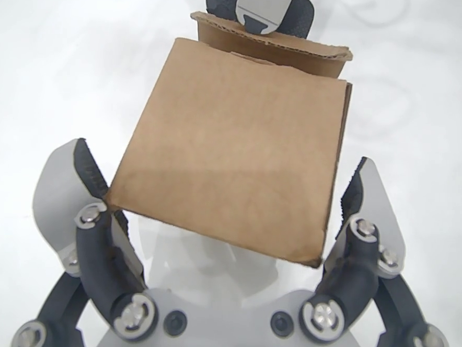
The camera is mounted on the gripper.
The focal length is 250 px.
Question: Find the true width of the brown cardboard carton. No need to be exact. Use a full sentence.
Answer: Edge to edge, the brown cardboard carton spans 81 mm.

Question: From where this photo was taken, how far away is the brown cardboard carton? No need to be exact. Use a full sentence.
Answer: Seen from the camera, the brown cardboard carton lies at a depth of 103 mm.

